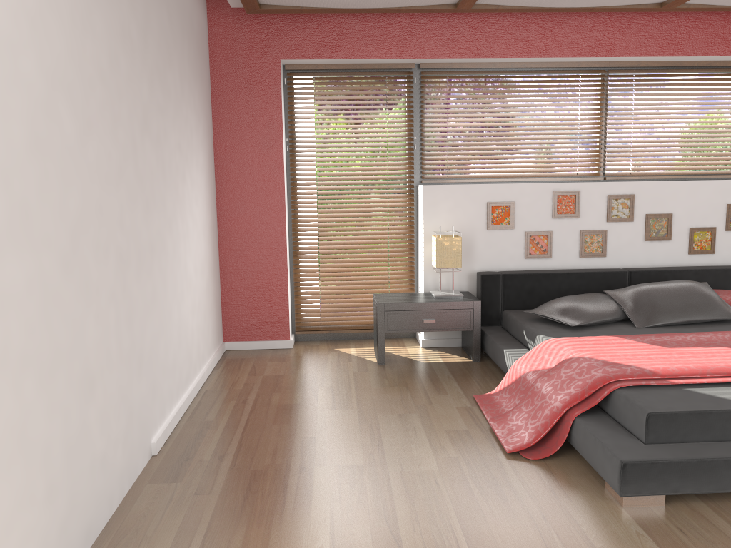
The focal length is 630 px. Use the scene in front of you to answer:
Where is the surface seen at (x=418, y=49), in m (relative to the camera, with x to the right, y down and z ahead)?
(0.38, -1.61, 4.53)

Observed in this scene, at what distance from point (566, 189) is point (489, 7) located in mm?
1386

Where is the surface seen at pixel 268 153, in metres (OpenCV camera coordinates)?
(-0.70, -0.87, 4.58)

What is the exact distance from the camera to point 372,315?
16.5 ft

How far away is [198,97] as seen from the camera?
4081mm

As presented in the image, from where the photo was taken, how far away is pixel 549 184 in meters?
4.61

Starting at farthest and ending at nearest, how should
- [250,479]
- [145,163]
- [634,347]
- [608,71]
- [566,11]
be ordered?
[608,71], [566,11], [634,347], [145,163], [250,479]

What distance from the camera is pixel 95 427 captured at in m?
2.21

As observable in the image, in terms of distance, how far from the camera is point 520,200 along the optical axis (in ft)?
15.1

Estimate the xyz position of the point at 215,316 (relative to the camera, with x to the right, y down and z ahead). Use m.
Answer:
(-1.06, 0.30, 4.48)

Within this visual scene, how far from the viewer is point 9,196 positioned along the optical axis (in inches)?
65.4

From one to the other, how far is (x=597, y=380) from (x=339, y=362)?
1.96 metres

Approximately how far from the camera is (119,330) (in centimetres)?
248

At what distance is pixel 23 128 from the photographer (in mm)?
1747

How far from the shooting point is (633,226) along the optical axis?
185 inches

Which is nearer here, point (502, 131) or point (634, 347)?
point (634, 347)

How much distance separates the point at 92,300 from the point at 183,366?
1.35 metres

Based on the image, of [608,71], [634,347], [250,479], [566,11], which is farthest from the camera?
[608,71]

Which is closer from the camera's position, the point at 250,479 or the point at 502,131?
the point at 250,479

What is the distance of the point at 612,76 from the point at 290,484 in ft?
12.8

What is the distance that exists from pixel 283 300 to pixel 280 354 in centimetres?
41

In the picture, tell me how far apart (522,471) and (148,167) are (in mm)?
2139

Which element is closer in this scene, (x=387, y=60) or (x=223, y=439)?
(x=223, y=439)
